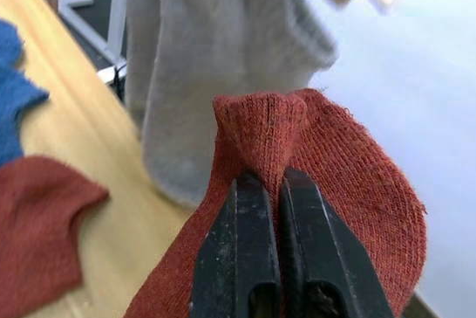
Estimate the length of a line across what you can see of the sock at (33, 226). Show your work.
Physical size ~ 9.7 cm
Edge pixels: (33, 156), (33, 309)
Size in pixels = 309 - 156 = 153 px
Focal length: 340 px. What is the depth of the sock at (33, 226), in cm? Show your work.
Depth = focal length * physical size / size in pixels = 340 * 9.7 / 153 = 21.6 cm
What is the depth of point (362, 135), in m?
0.111
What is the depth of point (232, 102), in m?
0.101
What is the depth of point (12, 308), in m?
0.179
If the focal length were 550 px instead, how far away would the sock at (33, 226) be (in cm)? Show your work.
Depth = focal length * physical size / size in pixels = 550 * 9.7 / 153 = 34.9 cm
